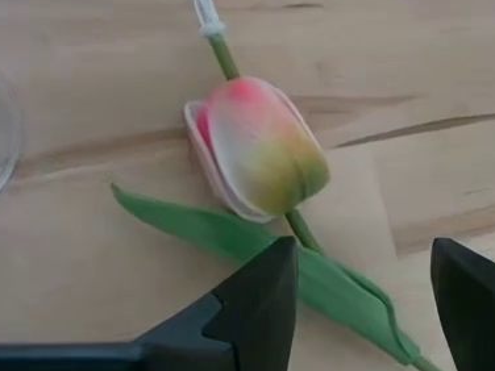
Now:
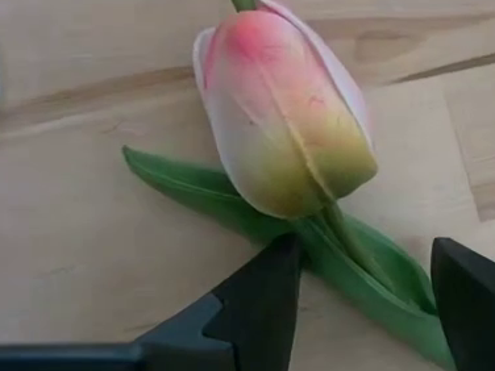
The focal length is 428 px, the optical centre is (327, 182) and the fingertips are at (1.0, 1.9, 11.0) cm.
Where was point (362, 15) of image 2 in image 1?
[312, 94]
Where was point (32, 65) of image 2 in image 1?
[48, 127]
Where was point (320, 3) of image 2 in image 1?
[280, 83]
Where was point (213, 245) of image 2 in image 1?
[186, 266]
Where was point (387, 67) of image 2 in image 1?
[331, 135]
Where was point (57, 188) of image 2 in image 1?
[62, 222]
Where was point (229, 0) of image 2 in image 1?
[221, 73]
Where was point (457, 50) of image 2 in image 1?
[385, 123]
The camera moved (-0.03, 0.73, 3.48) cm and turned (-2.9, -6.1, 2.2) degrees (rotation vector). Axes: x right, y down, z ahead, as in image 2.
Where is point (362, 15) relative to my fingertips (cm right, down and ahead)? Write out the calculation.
Match in image 1: (312, 94)
Lens distortion: small
With the camera's turn undone = (312, 94) rotated by (2.9, 6.1, -2.2) degrees = (354, 71)
Disparity in y = 71 - 15 = 56 px
Pixels from centre = 71 - 182 = -111 px
Depth = (focal length * move down - pixels from centre * move ahead) / disparity = (428 * 0.73 - (-111) * 3.48) / 56 = (312.44 - (-386.28)) / 56 = 698.72 / 56 = 12.5 cm
Right of the camera = (x - centre x) * depth / focal length = (362 - 327) * 12.5 / 428 = 1.0 cm
Down from the camera = (y - centre y) * depth / focal length = (15 - 182) * 12.5 / 428 = -4.9 cm
From the fingertips = (right, down, depth) - fingertips = (1.0, -4.9, 12.5) - (1.0, 1.9, 11.0) = (0.0, -6.8, 1.5) cm
Between the fingers? no
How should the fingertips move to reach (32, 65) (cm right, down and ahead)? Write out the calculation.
Match in image 1: (48, 127)
Lens distortion: small
With the camera's turn undone = (48, 127) rotated by (2.9, 6.1, -2.2) degrees = (105, 118)
Disparity in x = 105 - 32 = 73 px
Pixels from centre = 105 - 327 = -222 px
Depth = (focal length * move right - pixels from centre * move ahead) / disparity = (428 * (-0.03) - (-222) * 3.48) / 73 = (-12.84 - (-772.56)) / 73 = 759.72 / 73 = 10.4 cm
Right of the camera = (x - centre x) * depth / focal length = (32 - 327) * 10.4 / 428 = -7.2 cm
Down from the camera = (y - centre y) * depth / focal length = (65 - 182) * 10.4 / 428 = -2.8 cm
From the fingertips = (right, down, depth) - fingertips = (-7.2, -2.8, 10.4) - (1.0, 1.9, 11.0) = (-8.2, -4.7, -0.6) cm
Between the fingers? no
